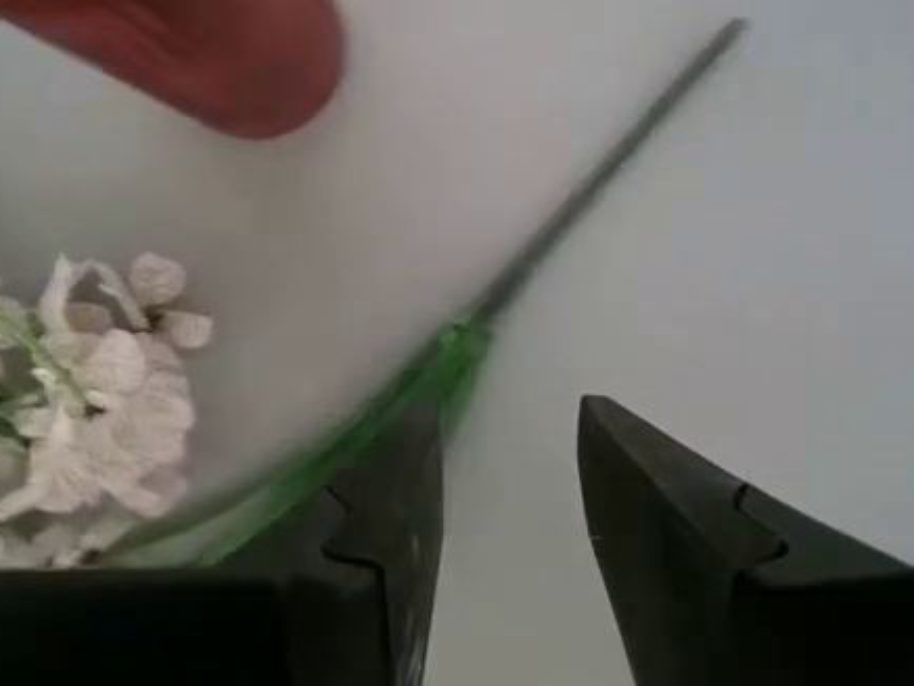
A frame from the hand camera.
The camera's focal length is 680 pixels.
[request] Horizontal and vertical move so the jaws point at the red vase near (x=197, y=13)? Answer in meters.
[reply] Left: 0.054 m; up: 0.064 m
[request] Question for the scene: gripper goes 0.019 m ahead in its facing direction — is the red vase near (x=197, y=13) still beyond it? (yes/no)
[reply] Yes
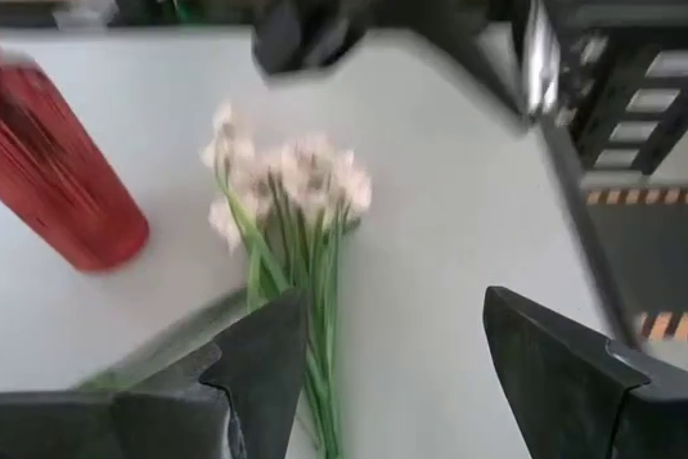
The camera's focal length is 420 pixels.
[request] Horizontal and vertical move so the jaws point at the red vase near (x=32, y=154)? Answer in meters.
[reply] Left: 0.162 m; up: 0.025 m
[request] Question for the scene: gripper goes 0.07 m ahead in its facing direction — is the red vase near (x=32, y=154) still beyond it? (yes/no)
[reply] Yes
